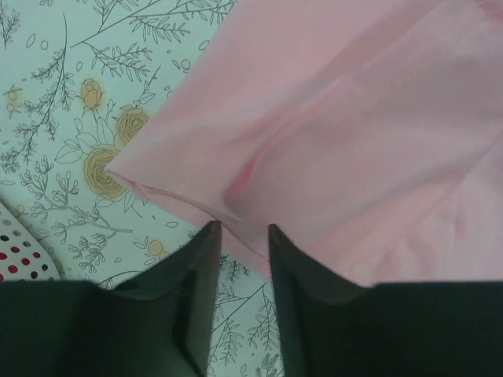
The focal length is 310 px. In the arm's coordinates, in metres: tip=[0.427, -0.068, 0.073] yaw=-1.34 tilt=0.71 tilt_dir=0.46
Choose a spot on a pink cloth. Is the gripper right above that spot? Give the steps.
Pink cloth: at (339, 122)
Where the gripper would land: (258, 205)
Offset right in the picture ≈ 0.047 m
Offset up in the picture ≈ 0.052 m
Picture right, in the arm's axes = (cos(yaw), sin(yaw)) = (cos(-1.34), sin(-1.34)) = (0.229, -0.973)
Picture up, in the arm's axes = (-sin(yaw), cos(yaw)) = (0.973, 0.229)
Move = offset right × picture right + offset up × picture up = 0.047 × (0.229, -0.973) + 0.052 × (0.973, 0.229) = (0.061, -0.034) m
Target = tip + move = (0.427, -0.068) + (0.061, -0.034) = (0.488, -0.102) m
Distance to move = √(0.061² + (-0.034)²) = 0.070 m
Lined up (within 0.02 m)? 0.070 ≥ 0.02, so no
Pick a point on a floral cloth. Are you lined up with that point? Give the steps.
Floral cloth: at (91, 67)
Where the gripper would land: (258, 205)
Offset right in the picture ≈ -0.117 m
Offset up in the picture ≈ 0.090 m
Picture right, in the arm's axes = (cos(yaw), sin(yaw)) = (cos(-1.34), sin(-1.34)) = (0.229, -0.973)
Picture up, in the arm's axes = (-sin(yaw), cos(yaw)) = (0.973, 0.229)
Move = offset right × picture right + offset up × picture up = -0.117 × (0.229, -0.973) + 0.090 × (0.973, 0.229) = (0.061, 0.134) m
Target = tip + move = (0.427, -0.068) + (0.061, 0.134) = (0.488, 0.066) m
Distance to move = √(0.061² + 0.134²) = 0.147 m
Lined up (within 0.02 m)? 0.147 ≥ 0.02, so no
